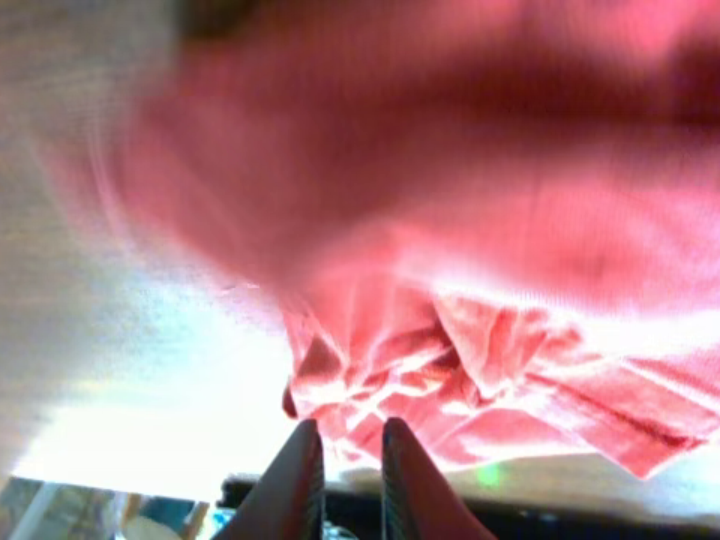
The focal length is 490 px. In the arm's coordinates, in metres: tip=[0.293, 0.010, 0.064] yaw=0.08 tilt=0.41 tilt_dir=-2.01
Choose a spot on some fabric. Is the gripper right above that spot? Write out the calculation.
Fabric: at (336, 179)
Spot straight below the gripper: (407, 208)
Gap right in the image ≈ -0.021 m
Gap up in the image ≈ 0.009 m
Image right, in the arm's axes = (cos(yaw), sin(yaw)) = (cos(0.08), sin(0.08)) = (0.997, 0.080)
Image up, in the arm's axes = (-sin(yaw), cos(yaw)) = (-0.080, 0.997)
Move = gap right * image right + gap up * image up = -0.021 * (0.997, 0.080) + 0.009 * (-0.080, 0.997) = (-0.022, 0.007) m
New position = tip + move = (0.293, 0.010) + (-0.022, 0.007) = (0.271, 0.017) m
Distance to move = sqrt((-0.022)^2 + 0.007^2) = 0.023 m
Lined up (within 0.02 m)? 0.023 >= 0.02, so no
